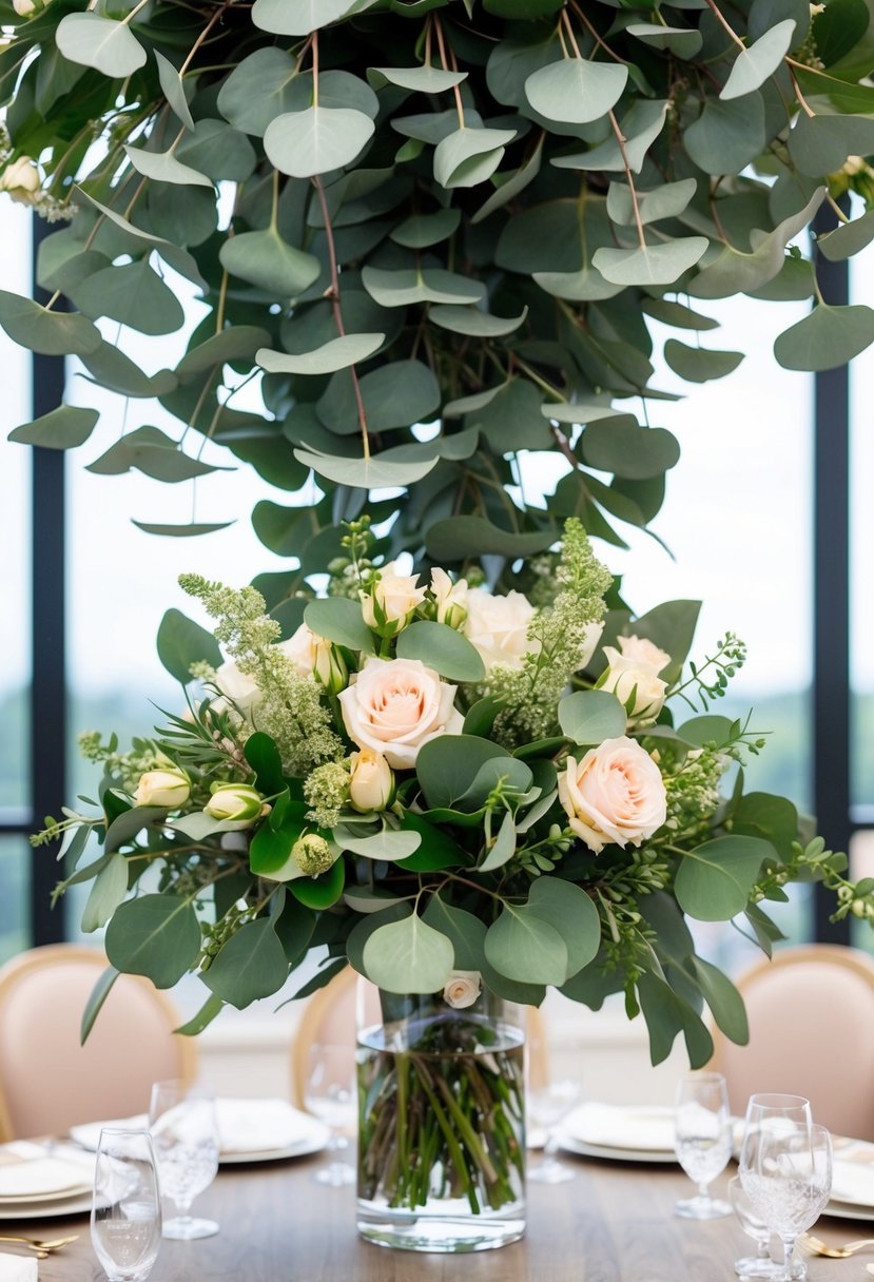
Input: Ignore everything else; how wide is the clear glass cylinder vase @ [441, 1122] in metres?
Output: 0.13 m
Input: Determine whether the clear glass cylinder vase @ [441, 1122] or the white plate @ [616, 1152] is closer to the camera.
Output: The clear glass cylinder vase
Input: How far is it from the flower arrangement @ [445, 799] over to the white plate @ [616, 1152] in metres?
Output: 0.61 m
Input: Compute the real length of the wine glass @ [185, 1151]. I need it in metres.
Output: 0.13 m
Input: In the real world, how long is the flower arrangement @ [445, 799] in metres?
Output: 0.57 m
